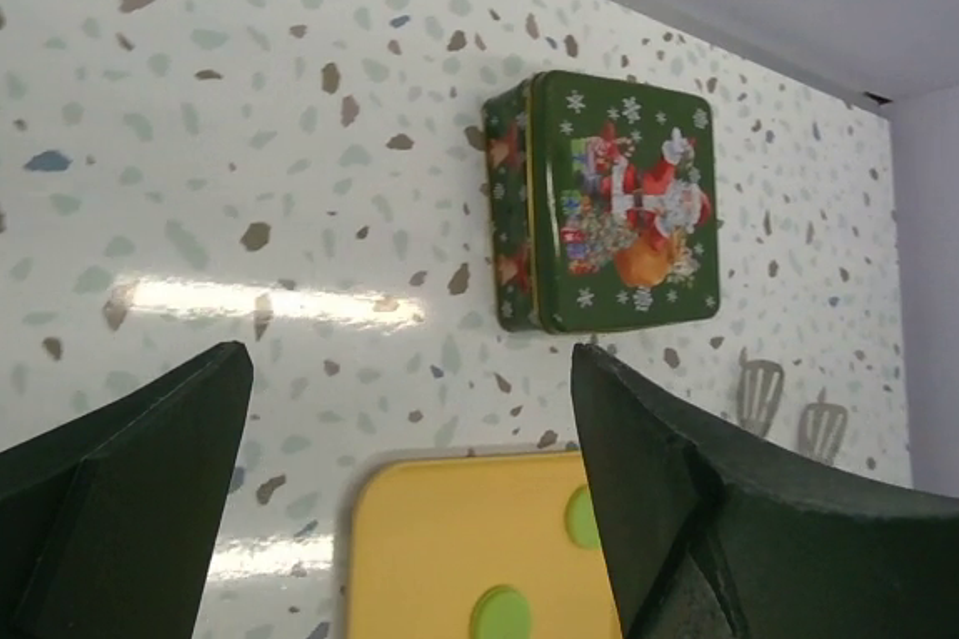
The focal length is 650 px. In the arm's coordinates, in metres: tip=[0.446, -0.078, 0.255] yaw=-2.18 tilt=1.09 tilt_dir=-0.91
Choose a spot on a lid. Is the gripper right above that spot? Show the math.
Lid: pixel (621, 150)
Going straight down, the gripper lands at: (202, 355)
Offset right in the picture ≈ 0.250 m
Offset up in the picture ≈ 0.139 m
Picture right, in the arm's axes = (cos(yaw), sin(yaw)) = (cos(-2.18), sin(-2.18)) = (-0.572, -0.820)
Picture up, in the arm's axes = (-sin(yaw), cos(yaw)) = (0.820, -0.572)
Move = offset right × picture right + offset up × picture up = 0.250 × (-0.572, -0.820) + 0.139 × (0.820, -0.572) = (-0.029, -0.285) m
Goal = tip + move = (0.446, -0.078) + (-0.029, -0.285) = (0.417, -0.363) m
Distance to move = √((-0.029)² + (-0.285)²) = 0.286 m
Lined up (within 0.02 m)? 0.286 ≥ 0.02, so no
